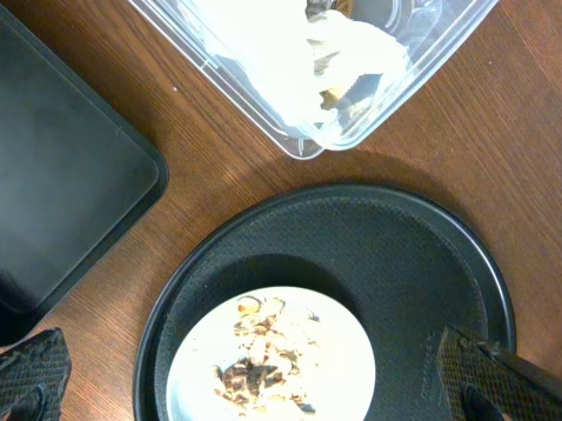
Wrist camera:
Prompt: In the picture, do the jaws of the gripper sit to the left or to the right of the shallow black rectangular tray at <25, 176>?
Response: right

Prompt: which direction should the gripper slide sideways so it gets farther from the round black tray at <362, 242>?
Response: left

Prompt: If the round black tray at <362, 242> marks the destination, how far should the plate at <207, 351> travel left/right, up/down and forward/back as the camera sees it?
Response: right by 13.9 cm, up by 9.2 cm, forward by 1.9 cm

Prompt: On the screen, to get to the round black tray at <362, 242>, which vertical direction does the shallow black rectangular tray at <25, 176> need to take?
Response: down

